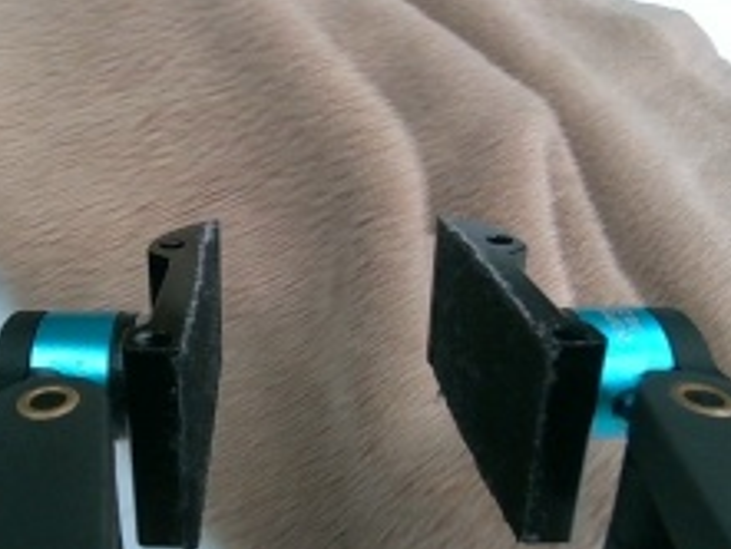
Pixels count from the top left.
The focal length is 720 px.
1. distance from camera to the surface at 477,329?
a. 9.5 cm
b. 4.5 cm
a
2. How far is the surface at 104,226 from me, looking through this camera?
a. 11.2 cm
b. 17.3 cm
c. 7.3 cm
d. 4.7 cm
b
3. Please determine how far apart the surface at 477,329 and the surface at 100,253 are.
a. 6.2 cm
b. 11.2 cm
b
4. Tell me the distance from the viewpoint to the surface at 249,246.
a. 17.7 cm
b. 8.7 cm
a
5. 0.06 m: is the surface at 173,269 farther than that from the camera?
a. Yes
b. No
a
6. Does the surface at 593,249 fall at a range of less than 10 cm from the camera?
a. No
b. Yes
a
